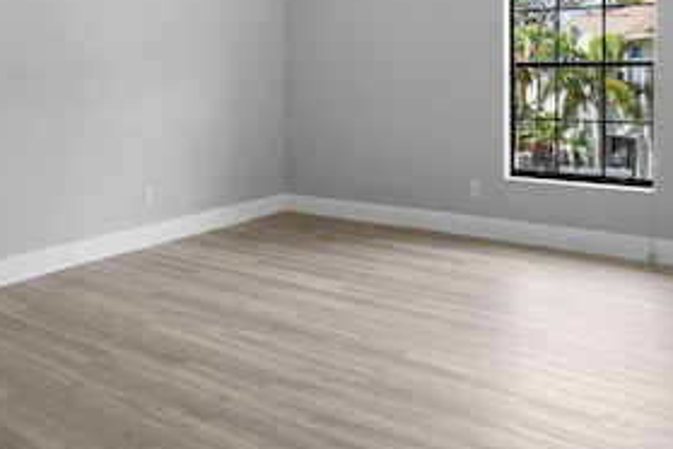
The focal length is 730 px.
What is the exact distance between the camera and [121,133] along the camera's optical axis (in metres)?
5.02

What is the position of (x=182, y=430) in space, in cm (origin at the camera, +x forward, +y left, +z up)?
(268, 56, -73)

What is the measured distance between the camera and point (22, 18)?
4.11m

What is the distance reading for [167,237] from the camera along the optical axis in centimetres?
553

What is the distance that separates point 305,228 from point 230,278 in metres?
1.65

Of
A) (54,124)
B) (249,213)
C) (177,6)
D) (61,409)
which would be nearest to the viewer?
(61,409)

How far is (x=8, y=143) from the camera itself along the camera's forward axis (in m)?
4.14

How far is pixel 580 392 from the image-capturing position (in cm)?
328

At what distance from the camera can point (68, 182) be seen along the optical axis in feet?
15.2

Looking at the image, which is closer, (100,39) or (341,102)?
(100,39)

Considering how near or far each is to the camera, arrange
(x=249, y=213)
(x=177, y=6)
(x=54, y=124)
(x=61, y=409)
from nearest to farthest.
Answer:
1. (x=61, y=409)
2. (x=54, y=124)
3. (x=177, y=6)
4. (x=249, y=213)

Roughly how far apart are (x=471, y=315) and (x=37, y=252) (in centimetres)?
259

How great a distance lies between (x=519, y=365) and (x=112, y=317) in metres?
1.95

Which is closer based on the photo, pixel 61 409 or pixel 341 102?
pixel 61 409

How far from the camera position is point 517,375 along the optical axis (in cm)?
339

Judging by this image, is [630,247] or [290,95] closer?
[630,247]

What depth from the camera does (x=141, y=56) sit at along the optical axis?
5.10 meters

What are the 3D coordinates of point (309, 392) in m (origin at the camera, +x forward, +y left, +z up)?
(3.07, 0.13, -0.65)

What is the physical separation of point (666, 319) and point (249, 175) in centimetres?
335

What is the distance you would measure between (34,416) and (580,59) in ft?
15.4

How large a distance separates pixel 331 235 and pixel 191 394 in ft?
10.1

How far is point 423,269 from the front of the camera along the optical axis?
5043mm

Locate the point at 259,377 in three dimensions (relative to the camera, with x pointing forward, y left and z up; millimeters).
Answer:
(3176, 343, -628)
